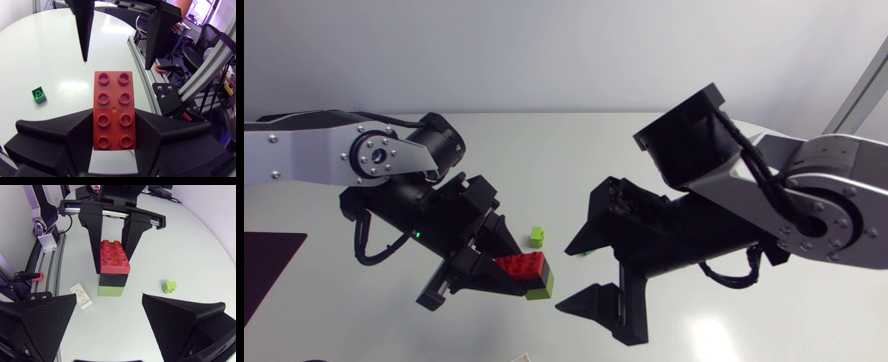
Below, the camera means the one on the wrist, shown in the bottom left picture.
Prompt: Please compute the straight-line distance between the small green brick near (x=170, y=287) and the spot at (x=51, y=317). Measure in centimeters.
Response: I'd say 28.2 cm.

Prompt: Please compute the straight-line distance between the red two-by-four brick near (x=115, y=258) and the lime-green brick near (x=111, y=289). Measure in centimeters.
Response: I'd say 3.8 cm.

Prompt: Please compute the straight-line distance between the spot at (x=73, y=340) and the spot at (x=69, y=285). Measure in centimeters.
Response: I'd say 15.8 cm.

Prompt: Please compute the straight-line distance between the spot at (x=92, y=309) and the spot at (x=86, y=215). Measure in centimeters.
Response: I'd say 22.8 cm.

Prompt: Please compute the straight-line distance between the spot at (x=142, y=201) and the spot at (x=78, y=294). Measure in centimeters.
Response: I'd say 73.4 cm.

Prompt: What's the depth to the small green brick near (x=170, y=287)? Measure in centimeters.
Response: It's 27.6 cm away.

